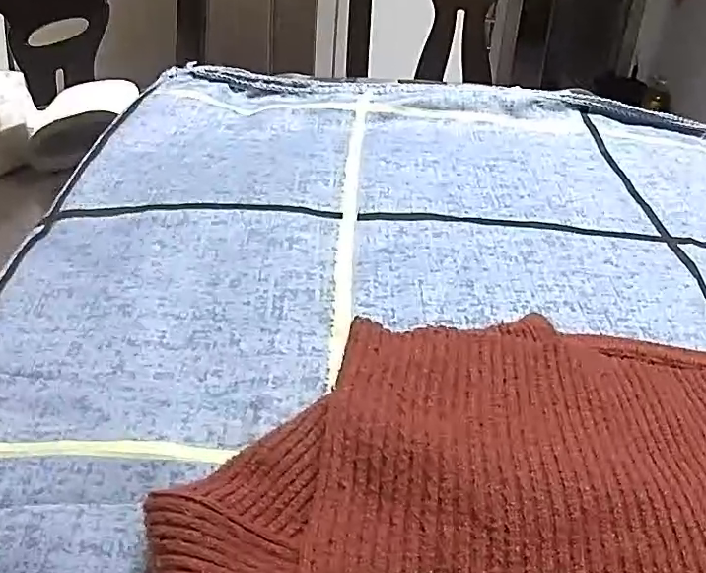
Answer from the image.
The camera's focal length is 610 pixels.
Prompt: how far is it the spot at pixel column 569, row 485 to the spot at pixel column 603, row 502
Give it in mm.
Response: 10 millimetres.

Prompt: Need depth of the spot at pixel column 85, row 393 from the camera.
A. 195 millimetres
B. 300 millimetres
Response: A

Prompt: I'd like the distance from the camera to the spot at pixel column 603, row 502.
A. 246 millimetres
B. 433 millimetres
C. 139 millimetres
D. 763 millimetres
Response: C

